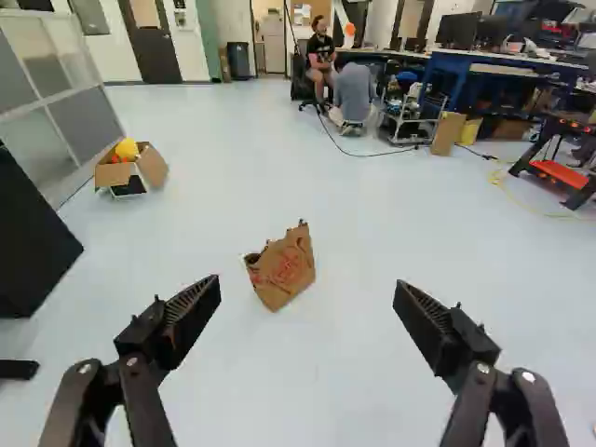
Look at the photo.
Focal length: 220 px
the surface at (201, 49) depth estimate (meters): 5.35
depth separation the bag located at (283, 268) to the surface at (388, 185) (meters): 0.98
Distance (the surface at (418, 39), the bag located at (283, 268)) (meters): 7.75
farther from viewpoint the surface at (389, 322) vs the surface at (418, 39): surface at (418, 39)
